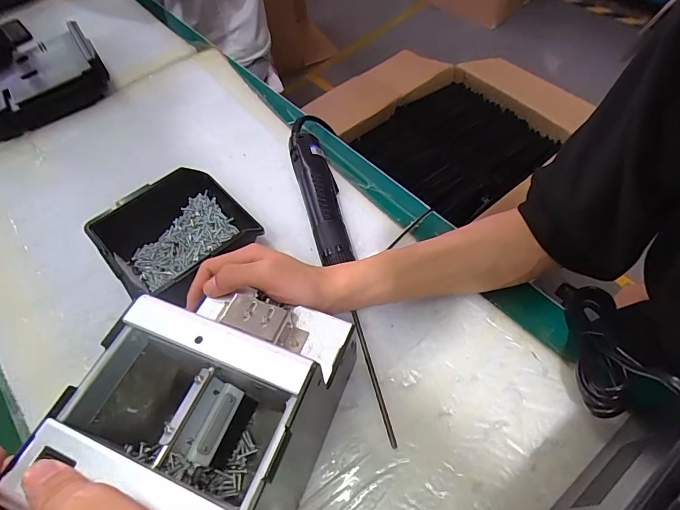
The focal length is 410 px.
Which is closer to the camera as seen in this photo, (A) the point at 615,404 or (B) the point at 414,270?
(A) the point at 615,404

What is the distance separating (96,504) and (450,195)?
2.857 feet

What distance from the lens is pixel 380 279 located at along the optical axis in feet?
1.16

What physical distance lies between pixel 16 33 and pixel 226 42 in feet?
1.29

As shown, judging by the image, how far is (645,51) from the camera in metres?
0.28

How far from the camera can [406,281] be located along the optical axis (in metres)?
0.36

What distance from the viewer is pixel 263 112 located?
0.57 meters

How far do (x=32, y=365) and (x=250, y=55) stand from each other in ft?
2.80

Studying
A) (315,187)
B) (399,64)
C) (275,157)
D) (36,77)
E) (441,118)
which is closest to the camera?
(315,187)

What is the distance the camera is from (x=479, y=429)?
0.34 meters

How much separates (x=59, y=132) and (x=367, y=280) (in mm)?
501

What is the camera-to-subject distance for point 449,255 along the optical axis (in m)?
0.36

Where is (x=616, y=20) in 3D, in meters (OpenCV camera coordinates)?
(1.185, -1.006, 1.757)

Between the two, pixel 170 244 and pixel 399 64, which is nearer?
pixel 170 244

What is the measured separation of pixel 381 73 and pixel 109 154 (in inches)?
35.42

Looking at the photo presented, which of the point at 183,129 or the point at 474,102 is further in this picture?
the point at 474,102

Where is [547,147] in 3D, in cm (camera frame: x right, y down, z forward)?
(48.7, -25.2, 96.2)

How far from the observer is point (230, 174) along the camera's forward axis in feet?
1.72

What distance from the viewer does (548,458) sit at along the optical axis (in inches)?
12.71

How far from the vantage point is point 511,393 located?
1.151ft

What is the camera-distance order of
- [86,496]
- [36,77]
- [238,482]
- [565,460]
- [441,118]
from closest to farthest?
[86,496] < [238,482] < [565,460] < [36,77] < [441,118]

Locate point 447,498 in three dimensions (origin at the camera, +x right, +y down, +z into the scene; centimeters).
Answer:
(8.2, 18.6, 31.3)

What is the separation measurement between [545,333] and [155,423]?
344mm
